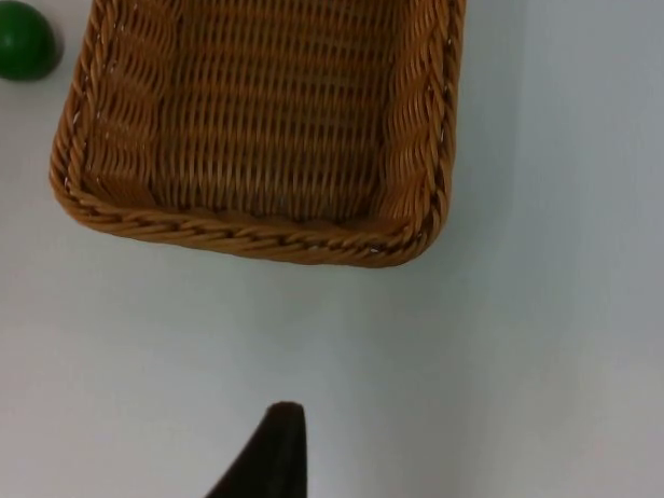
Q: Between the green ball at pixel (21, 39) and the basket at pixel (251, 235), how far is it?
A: 0.184 meters.
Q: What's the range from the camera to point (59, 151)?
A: 0.332 meters.
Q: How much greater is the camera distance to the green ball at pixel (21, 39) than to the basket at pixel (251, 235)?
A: 0.056 meters.
